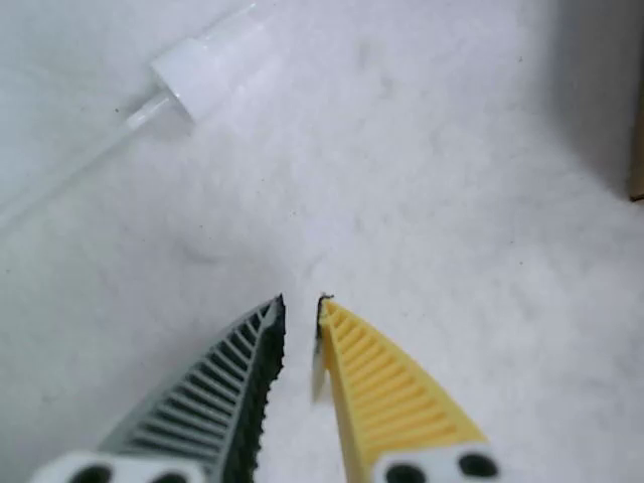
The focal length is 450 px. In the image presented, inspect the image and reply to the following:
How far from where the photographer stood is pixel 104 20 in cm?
19.1

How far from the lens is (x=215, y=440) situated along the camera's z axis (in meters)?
0.083

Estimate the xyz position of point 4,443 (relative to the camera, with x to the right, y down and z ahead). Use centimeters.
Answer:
(-10.9, 6.9, 15.5)

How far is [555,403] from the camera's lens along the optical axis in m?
0.157

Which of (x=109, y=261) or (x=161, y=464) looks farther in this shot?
(x=109, y=261)

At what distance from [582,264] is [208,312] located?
0.450 ft

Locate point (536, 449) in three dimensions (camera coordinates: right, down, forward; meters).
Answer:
(0.072, 0.070, 0.154)

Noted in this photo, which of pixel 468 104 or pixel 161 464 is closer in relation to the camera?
pixel 161 464

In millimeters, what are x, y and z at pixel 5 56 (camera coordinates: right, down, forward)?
(-132, -77, 188)

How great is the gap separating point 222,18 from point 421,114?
0.091 metres

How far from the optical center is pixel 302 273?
167 millimetres

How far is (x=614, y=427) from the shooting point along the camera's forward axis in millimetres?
155

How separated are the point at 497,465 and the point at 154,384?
121 mm

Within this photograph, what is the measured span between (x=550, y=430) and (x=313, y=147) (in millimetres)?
132

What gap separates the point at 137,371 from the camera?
0.525ft

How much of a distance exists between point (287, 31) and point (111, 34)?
0.241ft

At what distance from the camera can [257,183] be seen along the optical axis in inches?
6.89

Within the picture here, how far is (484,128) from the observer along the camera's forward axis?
0.179 m

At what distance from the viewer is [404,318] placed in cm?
16.3
